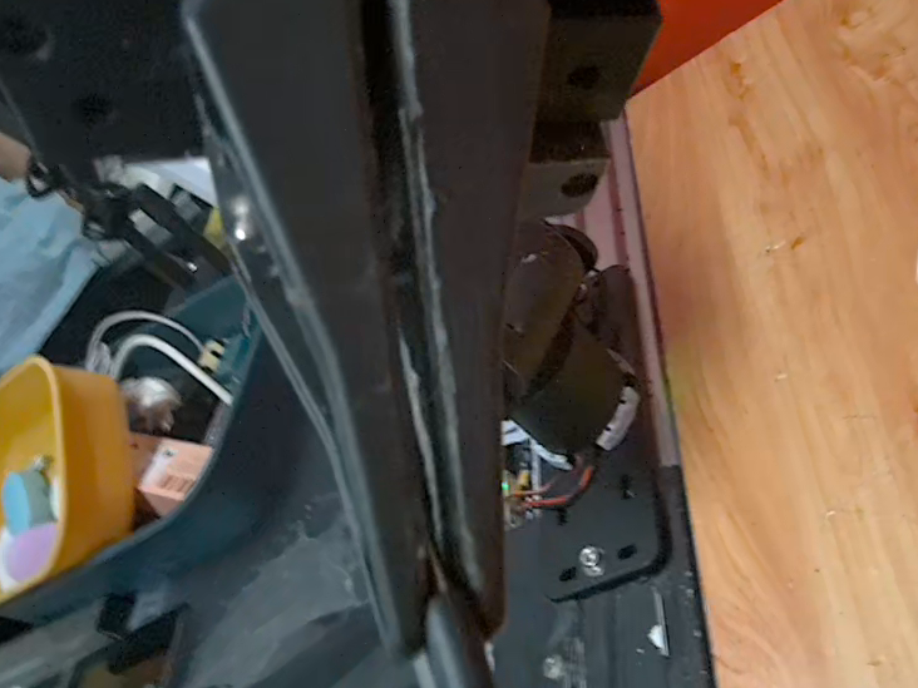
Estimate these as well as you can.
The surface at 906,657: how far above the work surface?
Relative to the work surface, the height of the surface at 906,657 is 0.0 cm.

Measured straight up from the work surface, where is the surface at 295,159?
The surface at 295,159 is 30.6 cm above the work surface.

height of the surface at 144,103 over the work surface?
Measured up from the work surface, the surface at 144,103 is at 31.8 cm.

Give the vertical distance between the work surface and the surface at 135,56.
Relative to the work surface, the height of the surface at 135,56 is 32.3 cm.

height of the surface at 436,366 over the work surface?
Measured up from the work surface, the surface at 436,366 is at 28.0 cm.

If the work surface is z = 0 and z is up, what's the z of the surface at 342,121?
Measured up from the work surface, the surface at 342,121 is at 30.4 cm.

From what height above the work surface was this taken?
The lens's height over the work surface is 33.8 cm.

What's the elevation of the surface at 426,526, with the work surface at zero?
Measured up from the work surface, the surface at 426,526 is at 27.2 cm.

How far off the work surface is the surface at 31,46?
Relative to the work surface, the height of the surface at 31,46 is 33.3 cm.

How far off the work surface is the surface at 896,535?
Relative to the work surface, the height of the surface at 896,535 is 0.0 cm.

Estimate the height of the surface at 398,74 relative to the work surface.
Relative to the work surface, the height of the surface at 398,74 is 30.1 cm.

